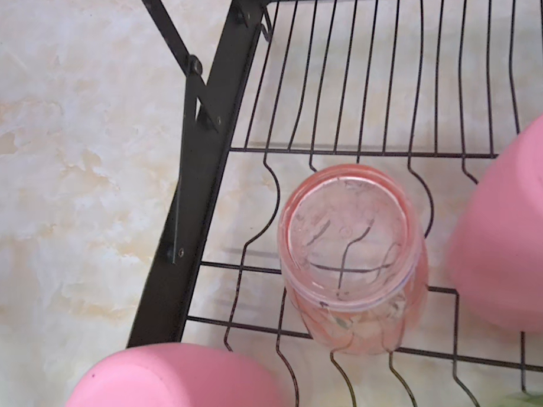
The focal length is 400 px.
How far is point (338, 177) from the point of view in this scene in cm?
18.3

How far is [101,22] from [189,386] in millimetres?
441

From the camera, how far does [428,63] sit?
329mm

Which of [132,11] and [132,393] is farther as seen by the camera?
[132,11]

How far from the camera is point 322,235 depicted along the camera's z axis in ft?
0.579

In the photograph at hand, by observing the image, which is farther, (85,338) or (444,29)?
(444,29)

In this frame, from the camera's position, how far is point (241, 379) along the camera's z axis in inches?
7.29

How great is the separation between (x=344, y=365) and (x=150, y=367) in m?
0.128

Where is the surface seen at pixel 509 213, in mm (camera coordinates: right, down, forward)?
(95, 4, 154)

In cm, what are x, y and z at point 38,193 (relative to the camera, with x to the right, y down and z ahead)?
(-21.9, -0.6, 38.8)

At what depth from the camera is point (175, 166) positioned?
1.182ft

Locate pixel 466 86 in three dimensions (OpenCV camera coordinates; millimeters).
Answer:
(152, -83, 310)

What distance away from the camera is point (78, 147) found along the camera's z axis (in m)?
0.400

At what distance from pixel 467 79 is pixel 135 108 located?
299mm

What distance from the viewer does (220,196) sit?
0.334m

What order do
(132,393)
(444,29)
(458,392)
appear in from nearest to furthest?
(132,393), (458,392), (444,29)

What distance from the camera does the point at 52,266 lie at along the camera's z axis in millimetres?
347

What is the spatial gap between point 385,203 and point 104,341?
9.59 inches

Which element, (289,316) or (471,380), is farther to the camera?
(289,316)

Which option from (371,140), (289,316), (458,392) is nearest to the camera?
(458,392)

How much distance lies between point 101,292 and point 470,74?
1.101ft

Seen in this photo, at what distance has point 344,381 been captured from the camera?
0.749 ft

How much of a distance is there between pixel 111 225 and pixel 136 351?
21.3 cm
